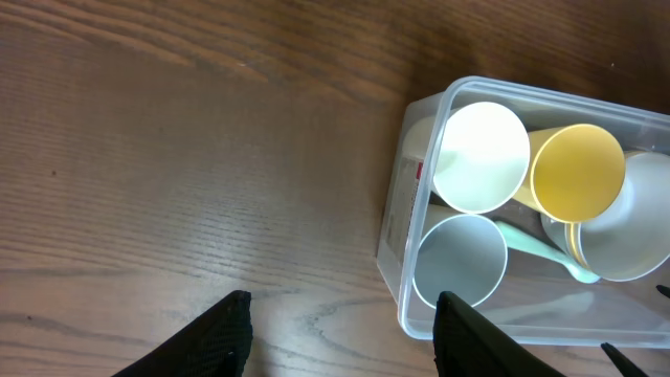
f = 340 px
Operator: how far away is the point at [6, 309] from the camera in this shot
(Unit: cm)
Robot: 28.3 centimeters
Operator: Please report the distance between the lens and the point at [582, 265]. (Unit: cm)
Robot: 30.9 centimeters
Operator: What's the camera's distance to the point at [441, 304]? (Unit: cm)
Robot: 8.9 centimeters
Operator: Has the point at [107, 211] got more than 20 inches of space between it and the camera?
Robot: no
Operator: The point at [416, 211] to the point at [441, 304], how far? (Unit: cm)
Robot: 14.3 centimeters
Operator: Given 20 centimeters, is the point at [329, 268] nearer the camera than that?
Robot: no
